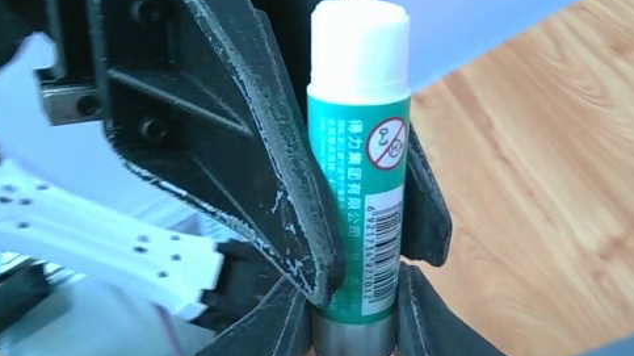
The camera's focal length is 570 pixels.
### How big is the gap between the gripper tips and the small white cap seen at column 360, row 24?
73 mm

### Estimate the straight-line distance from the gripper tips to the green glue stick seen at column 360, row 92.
63 mm

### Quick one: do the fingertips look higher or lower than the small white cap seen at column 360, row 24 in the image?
lower

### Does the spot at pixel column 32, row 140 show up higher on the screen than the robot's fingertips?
yes

